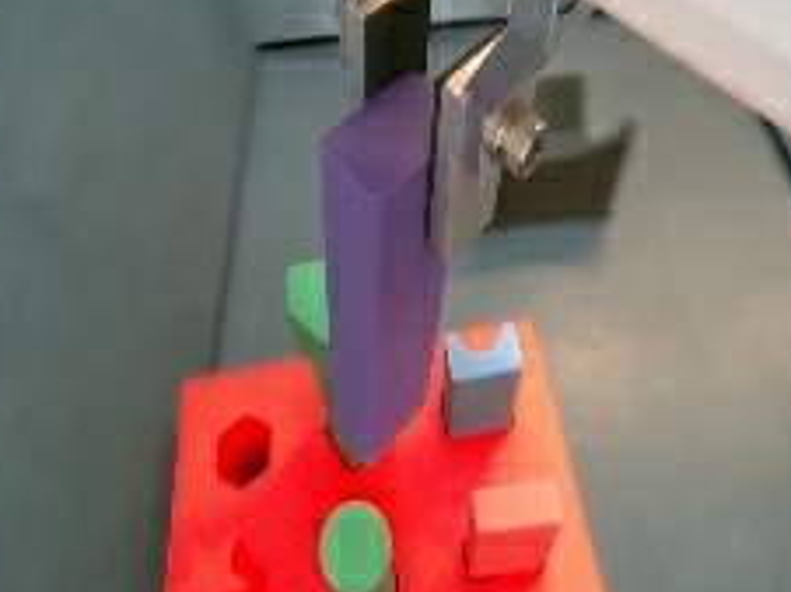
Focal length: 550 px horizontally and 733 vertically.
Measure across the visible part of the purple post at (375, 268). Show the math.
Actual size ≈ 3.2 cm
Edges: (330, 271), (441, 265)
Size in pixels = √((441 - 330)² + (271 - 265)²) = 111 px
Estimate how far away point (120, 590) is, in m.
0.310
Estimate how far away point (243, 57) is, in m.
0.579
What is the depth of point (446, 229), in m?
0.132
